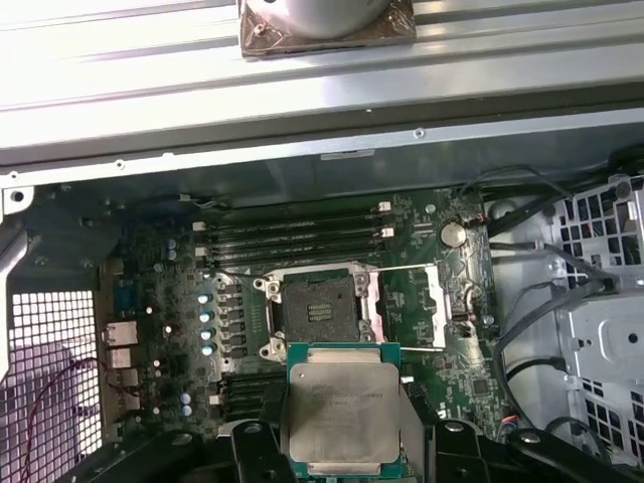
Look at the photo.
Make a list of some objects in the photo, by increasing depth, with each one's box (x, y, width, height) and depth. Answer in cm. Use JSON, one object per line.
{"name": "silver round metal object", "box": [520, 433, 20, 11], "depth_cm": 10.7}
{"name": "black cable", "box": [544, 416, 68, 49], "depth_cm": 30.0}
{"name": "black cable", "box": [489, 243, 127, 37], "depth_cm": 30.3}
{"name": "black cable", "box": [506, 356, 61, 26], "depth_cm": 32.0}
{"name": "silver round metal object", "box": [440, 221, 27, 28], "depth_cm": 32.0}
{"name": "green computer motherboard", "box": [114, 189, 390, 248], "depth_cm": 32.6}
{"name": "black RAM slot", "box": [211, 230, 169, 27], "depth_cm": 32.7}

